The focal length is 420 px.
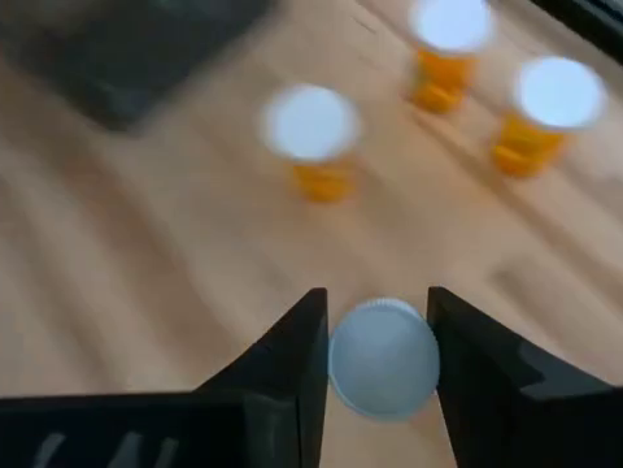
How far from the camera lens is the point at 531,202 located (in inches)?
10.11

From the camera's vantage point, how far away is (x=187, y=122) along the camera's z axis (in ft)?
1.024

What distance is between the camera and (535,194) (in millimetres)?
258

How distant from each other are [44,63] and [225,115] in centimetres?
16.2

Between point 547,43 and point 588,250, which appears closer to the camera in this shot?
point 588,250

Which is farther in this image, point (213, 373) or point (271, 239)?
point (271, 239)

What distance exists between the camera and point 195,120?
1.022ft

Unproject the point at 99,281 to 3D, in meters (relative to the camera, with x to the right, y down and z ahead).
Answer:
(-0.136, 0.030, 0.281)

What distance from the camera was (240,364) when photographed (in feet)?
0.222

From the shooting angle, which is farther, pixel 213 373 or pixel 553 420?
pixel 213 373

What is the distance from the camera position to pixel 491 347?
2.72 inches

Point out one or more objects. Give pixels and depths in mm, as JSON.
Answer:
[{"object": "pale bottle", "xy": [383, 358], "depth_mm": 90}]

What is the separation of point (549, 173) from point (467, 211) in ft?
0.199

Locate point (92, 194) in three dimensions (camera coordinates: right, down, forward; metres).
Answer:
(-0.151, -0.028, 0.303)

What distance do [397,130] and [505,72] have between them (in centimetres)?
9.1

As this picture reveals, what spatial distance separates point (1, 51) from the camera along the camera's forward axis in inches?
14.14

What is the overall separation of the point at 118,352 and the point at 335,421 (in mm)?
138

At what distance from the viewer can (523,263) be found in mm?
245
